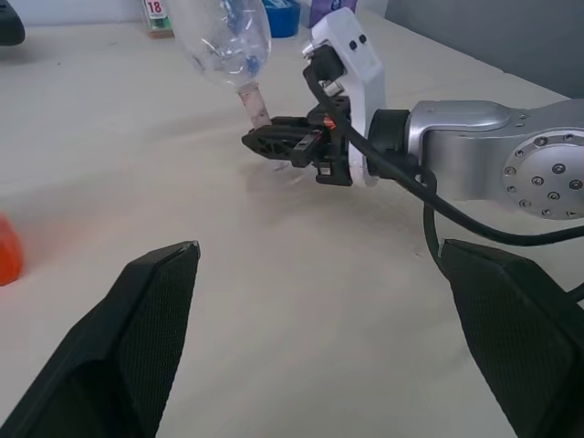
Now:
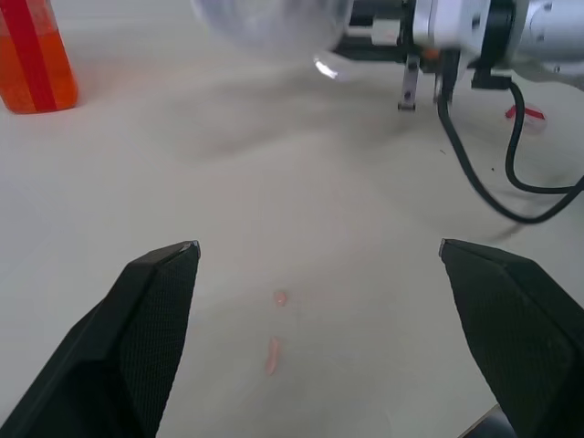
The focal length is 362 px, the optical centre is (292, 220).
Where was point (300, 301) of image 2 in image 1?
out of view
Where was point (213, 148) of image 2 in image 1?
hidden
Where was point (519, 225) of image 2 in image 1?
hidden
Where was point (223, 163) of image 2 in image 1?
hidden
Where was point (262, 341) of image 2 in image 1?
out of view
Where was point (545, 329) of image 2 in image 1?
on the gripper
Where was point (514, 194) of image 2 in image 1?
hidden
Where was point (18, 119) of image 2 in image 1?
out of view
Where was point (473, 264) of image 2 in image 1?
on the gripper
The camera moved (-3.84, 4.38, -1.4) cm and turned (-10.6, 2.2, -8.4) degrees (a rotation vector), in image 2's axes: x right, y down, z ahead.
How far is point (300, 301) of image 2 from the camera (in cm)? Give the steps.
Same point in image 1: out of view, so can't triangulate
Estimated depth ≈ 19.4 cm
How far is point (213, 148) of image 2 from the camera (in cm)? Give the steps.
Same point in image 1: hidden, so can't triangulate
Estimated depth ≈ 24.7 cm
